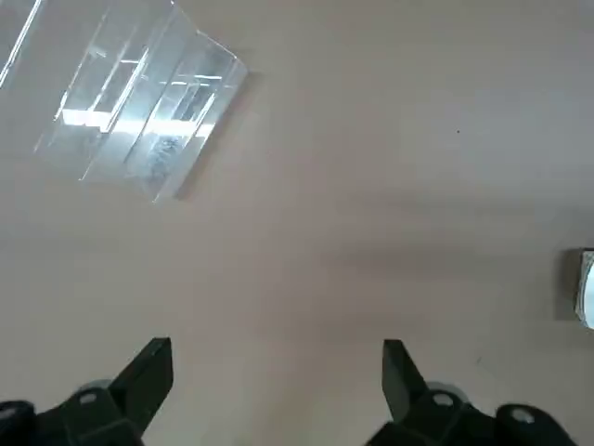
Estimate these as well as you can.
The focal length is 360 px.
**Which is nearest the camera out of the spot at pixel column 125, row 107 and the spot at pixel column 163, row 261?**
The spot at pixel column 125, row 107.

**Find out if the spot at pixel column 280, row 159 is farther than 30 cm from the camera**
yes

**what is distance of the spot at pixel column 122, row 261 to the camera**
The spot at pixel column 122, row 261 sits about 61.1 cm away.

